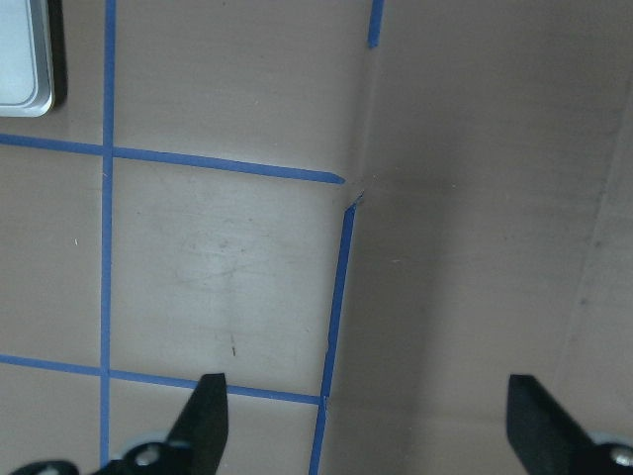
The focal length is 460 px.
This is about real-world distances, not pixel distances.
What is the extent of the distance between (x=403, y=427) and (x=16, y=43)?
1.711ft

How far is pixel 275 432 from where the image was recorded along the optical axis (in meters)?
0.497

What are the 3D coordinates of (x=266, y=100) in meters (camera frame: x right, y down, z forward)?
(-0.049, -0.129, 0.427)

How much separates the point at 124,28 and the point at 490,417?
20.80 inches

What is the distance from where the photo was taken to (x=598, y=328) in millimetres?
465

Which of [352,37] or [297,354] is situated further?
[297,354]

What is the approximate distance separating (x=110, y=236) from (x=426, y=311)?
1.070ft

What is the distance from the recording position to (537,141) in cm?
42.8

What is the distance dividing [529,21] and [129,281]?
452mm

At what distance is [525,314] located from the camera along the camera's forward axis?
463mm

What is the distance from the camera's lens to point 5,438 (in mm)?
506

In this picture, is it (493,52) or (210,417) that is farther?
(493,52)

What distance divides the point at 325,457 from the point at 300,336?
0.143 m

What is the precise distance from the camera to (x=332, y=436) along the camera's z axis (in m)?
0.496

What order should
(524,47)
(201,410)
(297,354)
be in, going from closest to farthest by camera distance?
(201,410) → (524,47) → (297,354)

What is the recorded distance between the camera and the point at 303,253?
45.6 centimetres

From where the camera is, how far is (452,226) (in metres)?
0.447

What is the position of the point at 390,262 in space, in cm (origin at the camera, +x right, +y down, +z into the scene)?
(7.1, 2.3, 45.5)

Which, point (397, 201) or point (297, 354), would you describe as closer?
point (397, 201)

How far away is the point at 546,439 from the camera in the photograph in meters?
0.119

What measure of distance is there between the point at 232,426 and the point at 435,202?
1.046 feet

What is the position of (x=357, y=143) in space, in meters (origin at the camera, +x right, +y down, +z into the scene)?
(0.036, -0.090, 0.433)

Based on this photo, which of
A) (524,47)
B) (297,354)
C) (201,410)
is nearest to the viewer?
(201,410)
